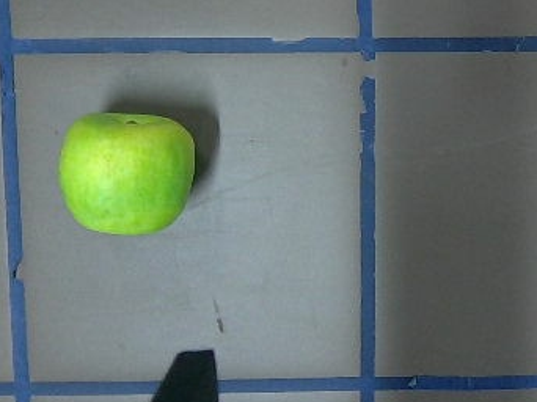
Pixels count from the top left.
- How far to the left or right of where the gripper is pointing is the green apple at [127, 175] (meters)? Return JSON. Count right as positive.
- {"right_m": -0.161}
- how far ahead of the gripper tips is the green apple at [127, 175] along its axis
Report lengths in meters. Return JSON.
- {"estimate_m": 0.262}
